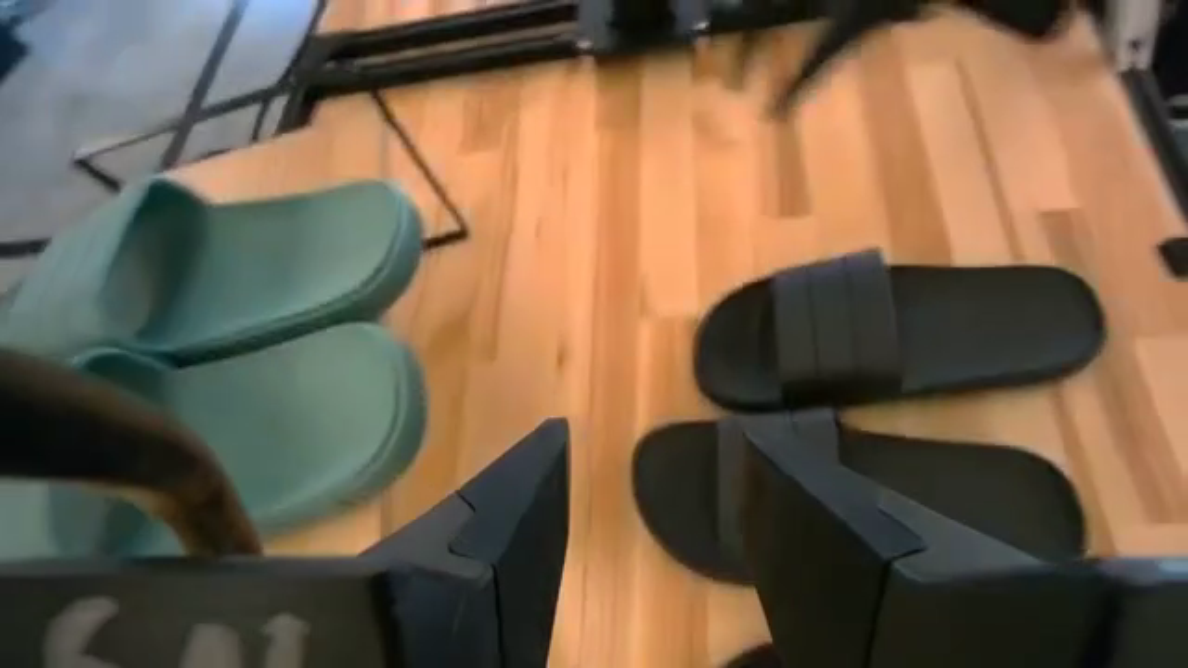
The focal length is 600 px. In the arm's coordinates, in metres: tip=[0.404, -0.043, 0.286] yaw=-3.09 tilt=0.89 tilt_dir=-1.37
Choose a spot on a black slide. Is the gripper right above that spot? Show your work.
Black slide: at (851, 331)
Going straight down, the gripper lands at: (710, 614)
Gap right in the image: about 0.100 m
Gap up in the image: about 0.146 m
Image right, in the arm's axes = (cos(yaw), sin(yaw)) = (cos(-3.09), sin(-3.09)) = (-0.999, -0.052)
Image up, in the arm's axes = (-sin(yaw), cos(yaw)) = (0.052, -0.999)
Move = gap right * image right + gap up * image up = 0.100 * (-0.999, -0.052) + 0.146 * (0.052, -0.999) = (-0.092, -0.151) m
New position = tip + move = (0.404, -0.043) + (-0.092, -0.151) = (0.312, -0.194) m
Length of the move = sqrt((-0.092)^2 + (-0.151)^2) = 0.177 m
Lined up (within 0.02 m)? 0.177 >= 0.02, so no
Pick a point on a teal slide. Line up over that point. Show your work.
Teal slide: at (182, 279)
Going straight down, the gripper lands at: (710, 614)
Gap right in the image: about -0.263 m
Gap up in the image: about 0.155 m
Image right, in the arm's axes = (cos(yaw), sin(yaw)) = (cos(-3.09), sin(-3.09)) = (-0.999, -0.052)
Image up, in the arm's axes = (-sin(yaw), cos(yaw)) = (0.052, -0.999)
Move = gap right * image right + gap up * image up = -0.263 * (-0.999, -0.052) + 0.155 * (0.052, -0.999) = (0.271, -0.141) m
New position = tip + move = (0.404, -0.043) + (0.271, -0.141) = (0.675, -0.184) m
Length of the move = sqrt(0.271^2 + (-0.141)^2) = 0.305 m
Lined up already (within 0.02 m)? 0.305 >= 0.02, so no
